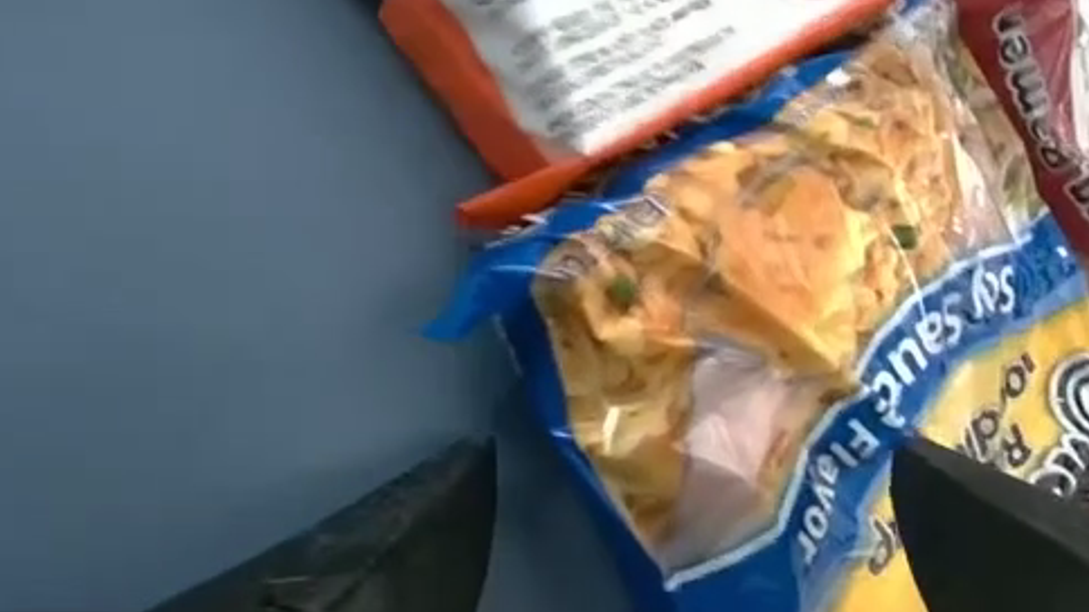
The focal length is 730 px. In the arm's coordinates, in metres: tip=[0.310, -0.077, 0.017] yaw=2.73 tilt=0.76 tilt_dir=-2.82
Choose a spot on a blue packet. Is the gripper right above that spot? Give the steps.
Blue packet: pixel (808, 379)
Going straight down, the gripper lands at: (699, 466)
Offset right in the picture: about 0.014 m
Offset up in the picture: about 0.014 m
Picture right, in the arm's axes = (cos(yaw), sin(yaw)) = (cos(2.73), sin(2.73)) = (-0.916, 0.400)
Picture up, in the arm's axes = (-sin(yaw), cos(yaw)) = (-0.400, -0.916)
Move = offset right * picture right + offset up * picture up = 0.014 * (-0.916, 0.400) + 0.014 * (-0.400, -0.916) = (-0.018, -0.007) m
Target = tip + move = (0.310, -0.077) + (-0.018, -0.007) = (0.292, -0.084) m
Distance to move = sqrt((-0.018)^2 + (-0.007)^2) = 0.019 m
Lined up (within 0.02 m)? 0.019 < 0.02, so yes
